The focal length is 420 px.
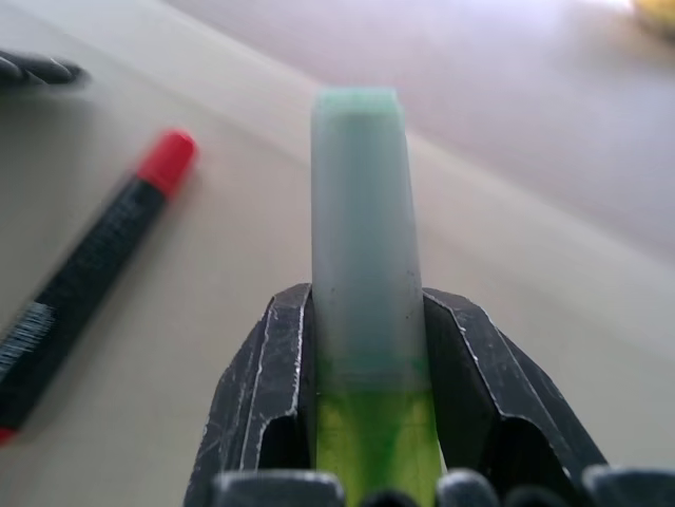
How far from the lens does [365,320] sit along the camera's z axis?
0.08m

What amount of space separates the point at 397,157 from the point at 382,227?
18mm

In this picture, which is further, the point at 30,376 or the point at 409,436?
the point at 30,376

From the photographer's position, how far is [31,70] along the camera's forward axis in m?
0.16

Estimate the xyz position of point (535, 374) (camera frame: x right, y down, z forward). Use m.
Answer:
(0.031, 0.018, 0.063)

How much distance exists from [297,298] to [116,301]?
0.09 m

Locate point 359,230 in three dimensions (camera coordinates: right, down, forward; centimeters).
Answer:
(0.6, -0.5, 8.8)

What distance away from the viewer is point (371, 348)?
0.08 metres

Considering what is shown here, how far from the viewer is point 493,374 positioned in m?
0.06

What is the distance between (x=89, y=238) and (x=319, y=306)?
0.10 meters

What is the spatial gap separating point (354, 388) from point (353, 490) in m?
0.02

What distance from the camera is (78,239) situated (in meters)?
0.14

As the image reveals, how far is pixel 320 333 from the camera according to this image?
82 mm

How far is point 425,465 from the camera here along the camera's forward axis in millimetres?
78

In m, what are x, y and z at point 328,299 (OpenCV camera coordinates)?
(-0.001, 0.009, 0.084)

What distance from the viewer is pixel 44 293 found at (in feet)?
0.43

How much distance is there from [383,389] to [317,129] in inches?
2.33

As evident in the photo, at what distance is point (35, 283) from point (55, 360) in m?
0.03

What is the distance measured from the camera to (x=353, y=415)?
7.8 centimetres

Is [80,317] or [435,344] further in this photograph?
[80,317]

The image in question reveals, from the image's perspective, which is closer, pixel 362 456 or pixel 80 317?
pixel 362 456
